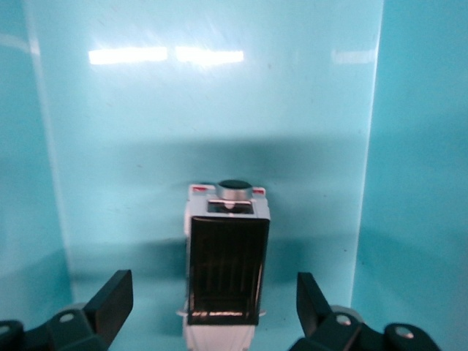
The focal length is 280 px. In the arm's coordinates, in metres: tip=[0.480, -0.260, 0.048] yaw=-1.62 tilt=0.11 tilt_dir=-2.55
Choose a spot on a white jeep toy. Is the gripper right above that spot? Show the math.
White jeep toy: pixel (225, 263)
Spot straight below the gripper: (217, 279)
Gap right in the picture ≈ 0.005 m
Gap up in the picture ≈ 0.012 m
Picture right, in the arm's axes = (cos(yaw), sin(yaw)) = (cos(-1.62), sin(-1.62)) = (-0.049, -0.999)
Picture up, in the arm's axes = (-sin(yaw), cos(yaw)) = (0.999, -0.049)
Move = gap right * picture right + gap up * picture up = 0.005 * (-0.049, -0.999) + 0.012 * (0.999, -0.049) = (0.012, -0.006) m
Target = tip + move = (0.480, -0.260) + (0.012, -0.006) = (0.492, -0.266) m
Length of the move = sqrt(0.012^2 + (-0.006)^2) = 0.013 m
Lined up (within 0.02 m)? 0.013 < 0.02, so yes
